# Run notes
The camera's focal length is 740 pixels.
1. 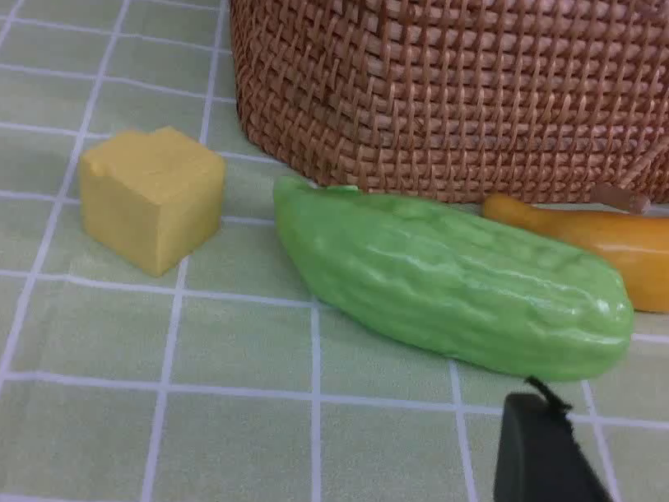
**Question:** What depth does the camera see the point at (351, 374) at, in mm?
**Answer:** 246

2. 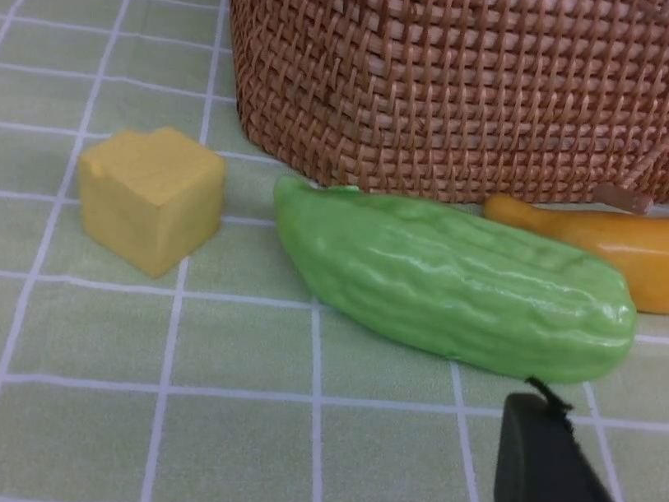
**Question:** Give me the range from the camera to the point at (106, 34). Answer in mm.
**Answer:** 351

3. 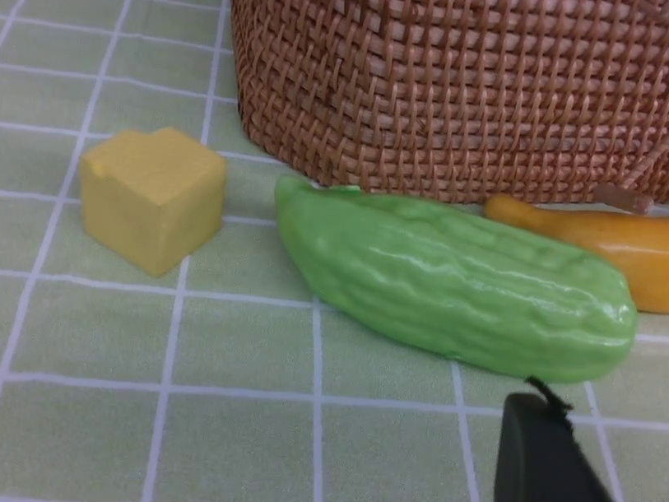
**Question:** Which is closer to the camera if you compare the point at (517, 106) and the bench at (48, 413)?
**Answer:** bench at (48, 413)

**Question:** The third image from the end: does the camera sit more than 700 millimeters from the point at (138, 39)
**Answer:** No

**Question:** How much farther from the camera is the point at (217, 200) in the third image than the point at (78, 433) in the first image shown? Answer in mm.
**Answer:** 47

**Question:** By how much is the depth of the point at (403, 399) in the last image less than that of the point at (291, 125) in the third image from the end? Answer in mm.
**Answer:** 55

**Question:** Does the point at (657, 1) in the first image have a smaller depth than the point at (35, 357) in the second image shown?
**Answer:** No

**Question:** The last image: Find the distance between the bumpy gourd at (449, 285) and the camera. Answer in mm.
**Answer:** 231

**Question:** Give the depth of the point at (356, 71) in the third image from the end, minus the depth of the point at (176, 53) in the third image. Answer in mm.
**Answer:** -86

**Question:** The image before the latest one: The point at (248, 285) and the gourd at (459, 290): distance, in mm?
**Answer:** 76

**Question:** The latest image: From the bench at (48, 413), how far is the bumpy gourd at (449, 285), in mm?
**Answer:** 125

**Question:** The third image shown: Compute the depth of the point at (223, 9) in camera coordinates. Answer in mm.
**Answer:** 388

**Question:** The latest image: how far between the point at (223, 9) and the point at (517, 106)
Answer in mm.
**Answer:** 180

